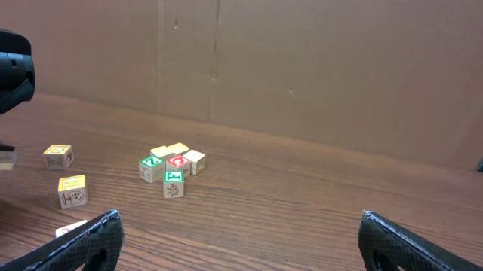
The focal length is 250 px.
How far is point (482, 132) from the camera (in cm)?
58.0
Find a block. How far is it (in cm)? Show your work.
Location: (72, 188)
Opposite edges: (70, 177), (75, 205)
Apparent span = √((75 - 70)² + (205 - 177)²) = 28 px
Physical span ≈ 4.0 cm
Depth = focal length · physical span / apparent span = 250 · 4.0 / 28 = 35.7 cm
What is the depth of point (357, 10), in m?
0.523
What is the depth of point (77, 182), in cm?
33.7
